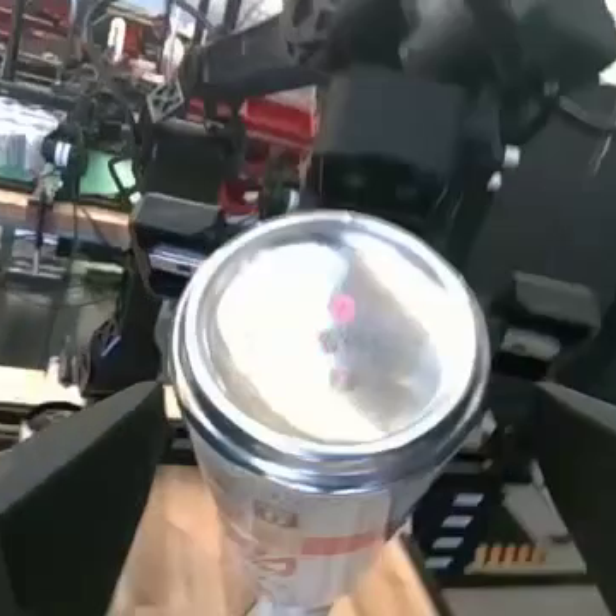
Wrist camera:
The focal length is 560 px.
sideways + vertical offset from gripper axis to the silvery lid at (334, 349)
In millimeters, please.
4 mm left, 15 mm up.
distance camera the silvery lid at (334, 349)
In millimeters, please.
101 mm.
